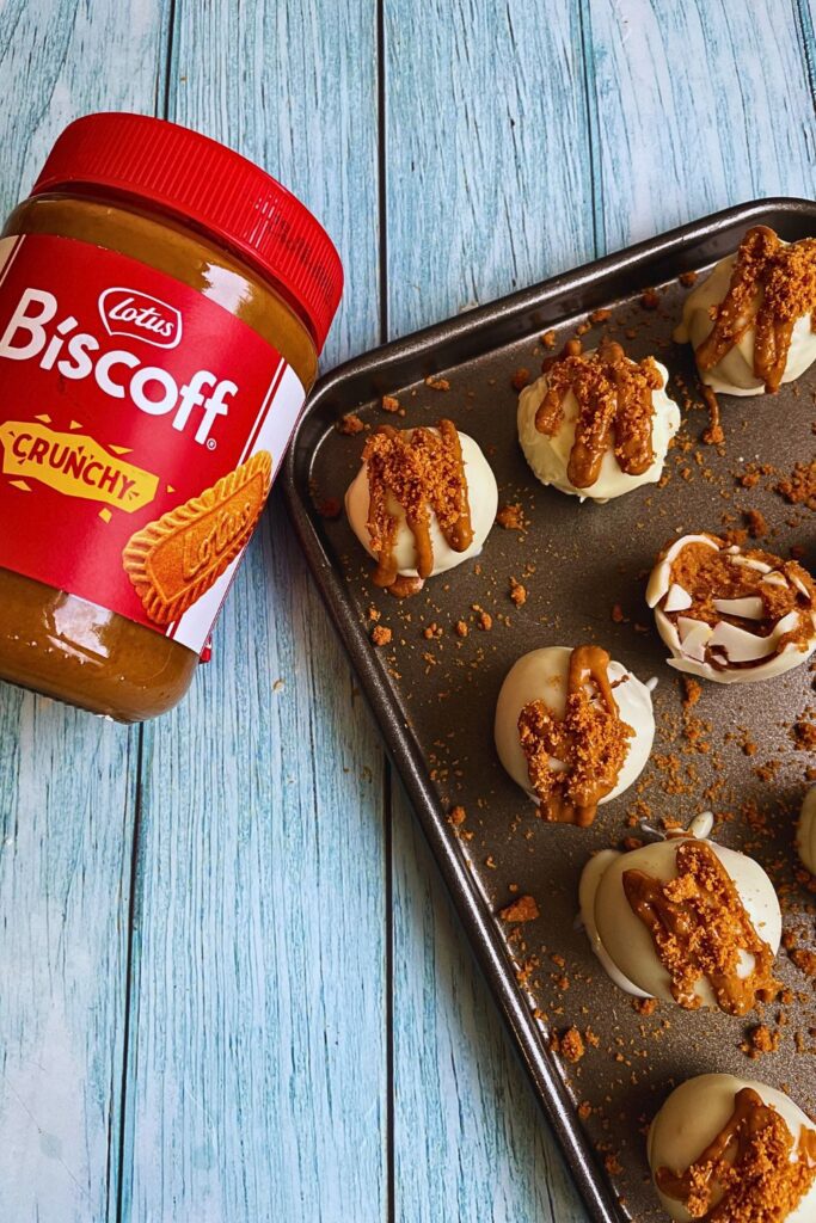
Question: Check if the point at (425,20) is closer to camera than the red plastic lid.
Answer: no

Question: Let me know the depth of the white chocolate truffle near (631,932). Give it in mm.
Answer: 334 millimeters

Question: The point at (541,726) — depth? Give it in mm.
Answer: 335 millimeters

Question: Roughly how much farther back than the point at (164,625) is the point at (719,415)? Give it in mm.
Answer: 71 millimeters

Question: Estimate the real-world distance between the white chocolate truffle near (631,932) and the point at (541,726). Give it in mm.
Answer: 54 millimeters

